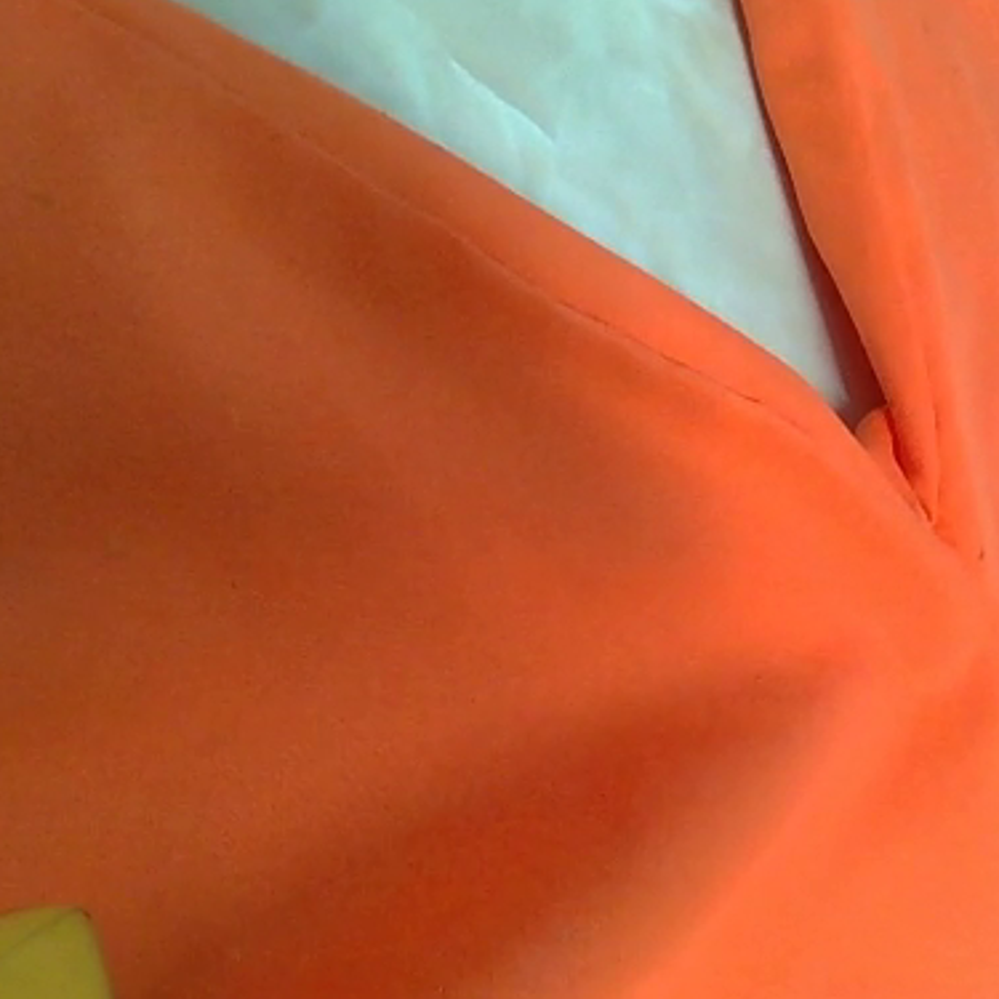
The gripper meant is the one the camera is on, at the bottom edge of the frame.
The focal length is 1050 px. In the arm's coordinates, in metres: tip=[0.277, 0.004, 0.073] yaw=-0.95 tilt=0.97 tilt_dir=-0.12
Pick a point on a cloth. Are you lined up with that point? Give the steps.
Cloth: pixel (592, 779)
Going straight down, the gripper lands at: (334, 919)
Offset right in the picture ≈ 0.039 m
Offset up in the picture ≈ 0.019 m
Picture right, in the arm's axes = (cos(yaw), sin(yaw)) = (cos(-0.95), sin(-0.95)) = (0.582, -0.813)
Picture up, in the arm's axes = (-sin(yaw), cos(yaw)) = (0.813, 0.582)
Move = offset right × picture right + offset up × picture up = 0.039 × (0.582, -0.813) + 0.019 × (0.813, 0.582) = (0.038, -0.021) m
New position = tip + move = (0.277, 0.004) + (0.038, -0.021) = (0.315, -0.017) m
Length of the move = √(0.038² + (-0.021)²) = 0.043 m
Lined up (within 0.02 m)? 0.043 ≥ 0.02, so no
